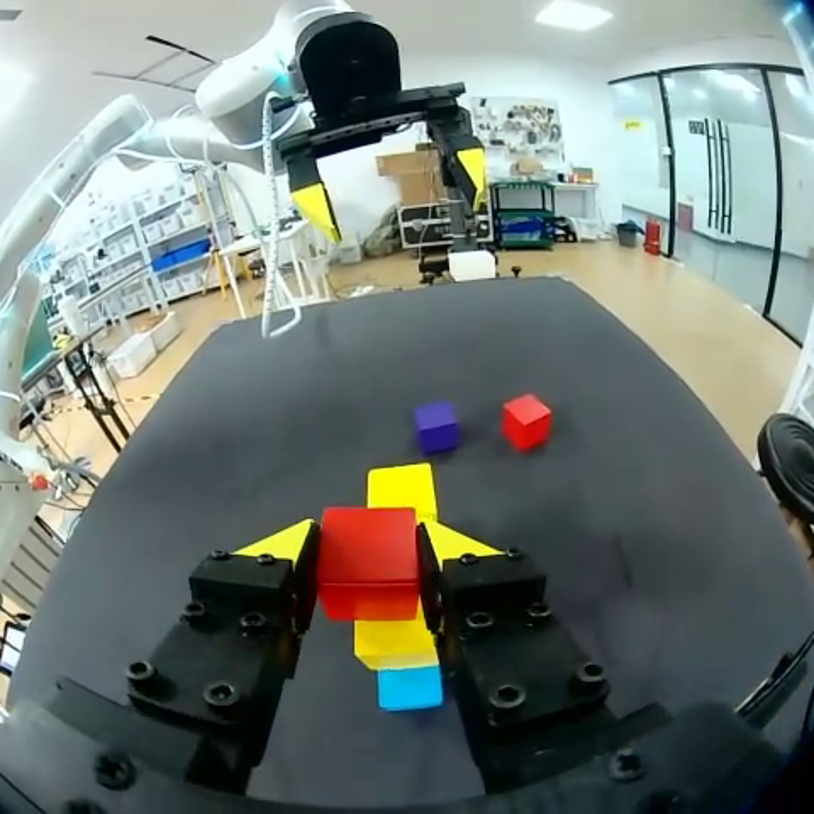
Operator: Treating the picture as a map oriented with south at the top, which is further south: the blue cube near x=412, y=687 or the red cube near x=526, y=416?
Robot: the red cube
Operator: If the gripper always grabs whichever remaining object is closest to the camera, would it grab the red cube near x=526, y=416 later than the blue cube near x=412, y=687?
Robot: yes
